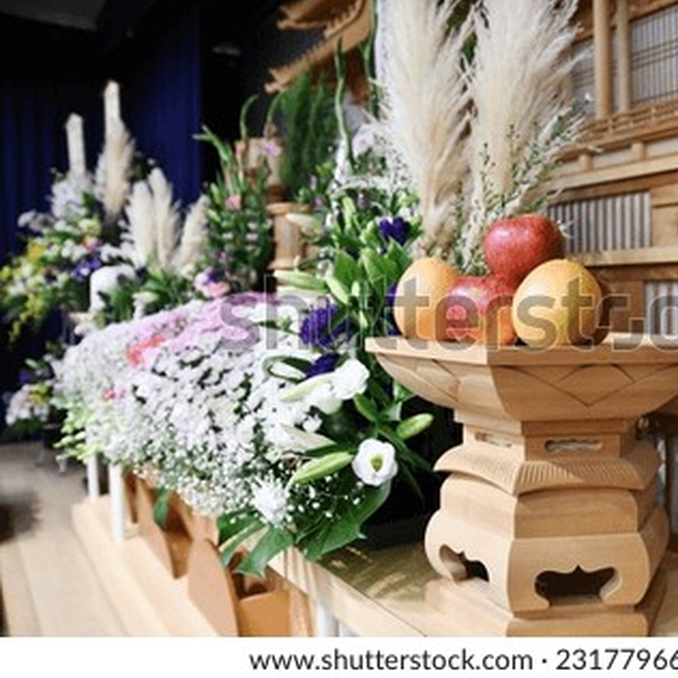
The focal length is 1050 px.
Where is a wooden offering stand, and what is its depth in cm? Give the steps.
Position in the image: (548, 481)
Edges: (548, 631), (552, 348)
Span in pixels = sqrt((552 - 548)**2 + (631 - 348)**2) = 283 px
Real span ~ 28.4 cm
Depth = focal length * real span / span in pixels = 1050 * 28.4 / 283 = 105.4 cm
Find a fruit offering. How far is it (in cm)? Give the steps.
Position in the image: (556, 305)
Edges: (518, 335), (593, 275)
Span in pixels = sqrt((593 - 518)**2 + (335 - 275)**2) = 96 px
Real span ~ 9.6 cm
Depth = focal length * real span / span in pixels = 1050 * 9.6 / 96 = 105.0 cm
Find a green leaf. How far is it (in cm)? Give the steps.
Position in the image: (344, 524)
Edges: (305, 556), (391, 485)
Span in pixels = sqrt((391 - 305)**2 + (556 - 485)**2) = 112 px
Real span ~ 13.1 cm
Depth = focal length * real span / span in pixels = 1050 * 13.1 / 112 = 122.8 cm
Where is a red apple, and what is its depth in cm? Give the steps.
Position in the image: (522, 245)
Edges: (483, 258), (561, 232)
Span in pixels = sqrt((561 - 483)**2 + (258 - 232)**2) = 82 px
Real span ~ 8.8 cm
Depth = focal length * real span / span in pixels = 1050 * 8.8 / 82 = 112.7 cm
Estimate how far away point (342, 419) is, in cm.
128.5
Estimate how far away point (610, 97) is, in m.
1.750
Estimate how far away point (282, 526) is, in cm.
125.2
